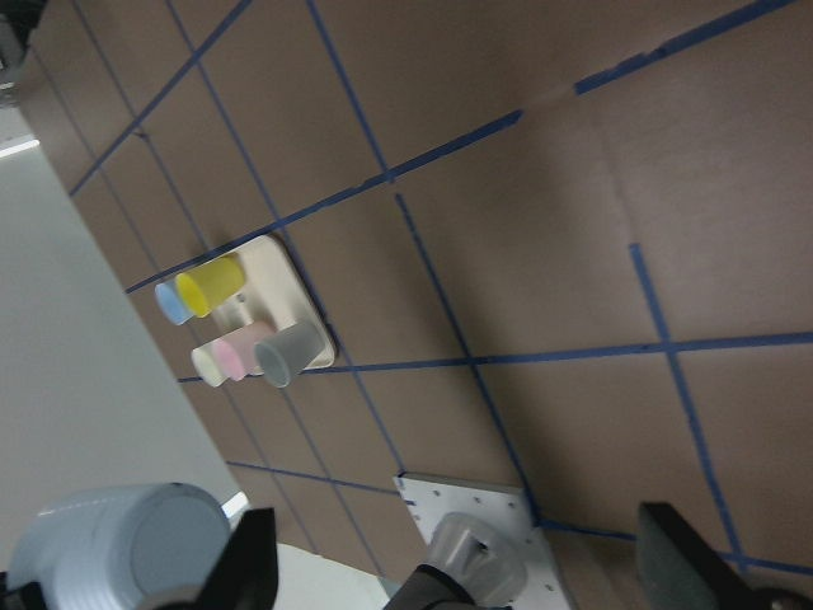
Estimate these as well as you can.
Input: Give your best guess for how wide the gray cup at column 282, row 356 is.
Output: 6.5 cm
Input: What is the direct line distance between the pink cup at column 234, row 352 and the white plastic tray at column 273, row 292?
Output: 11.2 cm
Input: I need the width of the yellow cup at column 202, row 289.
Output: 6.4 cm
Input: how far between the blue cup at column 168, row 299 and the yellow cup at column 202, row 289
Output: 11.5 cm
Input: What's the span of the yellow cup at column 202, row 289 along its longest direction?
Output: 10.5 cm
